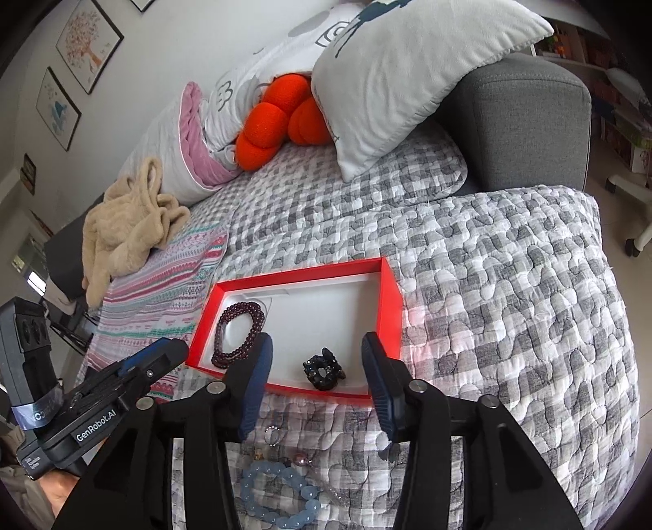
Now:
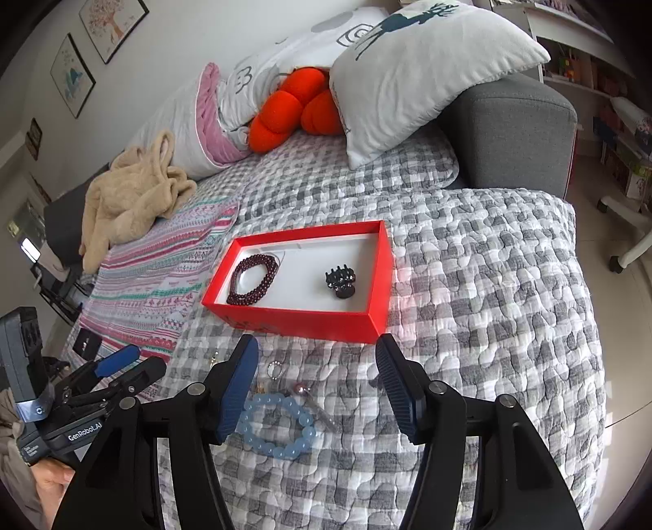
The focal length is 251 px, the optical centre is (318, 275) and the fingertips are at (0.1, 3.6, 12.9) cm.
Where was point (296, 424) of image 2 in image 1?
[299, 496]
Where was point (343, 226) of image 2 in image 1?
[335, 265]
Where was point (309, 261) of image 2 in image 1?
[300, 309]
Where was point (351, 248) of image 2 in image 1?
[347, 293]
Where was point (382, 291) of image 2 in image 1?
[390, 340]
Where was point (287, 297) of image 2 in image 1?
[279, 353]
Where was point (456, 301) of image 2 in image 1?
[481, 347]
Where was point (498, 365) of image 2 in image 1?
[531, 422]
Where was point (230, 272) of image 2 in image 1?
[214, 324]
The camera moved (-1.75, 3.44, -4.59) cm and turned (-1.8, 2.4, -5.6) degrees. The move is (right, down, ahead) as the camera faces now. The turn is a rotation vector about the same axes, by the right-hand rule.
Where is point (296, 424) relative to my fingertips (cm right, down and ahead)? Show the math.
In image 1: (299, 496)
Lens distortion: too large to triangulate
Estimated depth ≈ 18.6 cm
Right of the camera ≈ -1.9 cm
Down from the camera ≈ 12.7 cm
From the fingertips = (right, down, depth) - fingertips = (-1.9, 12.7, 18.6) - (0.1, 3.6, 12.9) = (-2.0, 9.1, 5.7) cm
Between the fingers? no
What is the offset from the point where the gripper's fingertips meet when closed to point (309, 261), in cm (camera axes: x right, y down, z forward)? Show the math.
In image 1: (300, 309)
Lens distortion: small
Without the rotation = (300, 309) rotated by (1.8, -2.4, 5.6) degrees = (287, 299)
Shift in y = 299 - 261 = 38 px
Pixels from centre = 299 - 275 = 24 px
Depth = (focal length × move down - pixels from centre × move ahead) / shift = (251 × 3.44 - 24 × (-4.59)) / 38 = (863.44 - (-110.16)) / 38 = 973.6 / 38 = 25.6 cm
Right of the camera = (x - centre x) × depth / focal length = (309 - 318) × 25.6 / 251 = -0.9 cm
Down from the camera = (y - centre y) × depth / focal length = (261 - 275) × 25.6 / 251 = -1.4 cm
From the fingertips = (right, down, depth) - fingertips = (-0.9, -1.4, 25.6) - (0.1, 3.6, 12.9) = (-1.0, -5.0, 12.7) cm
Between the fingers? no
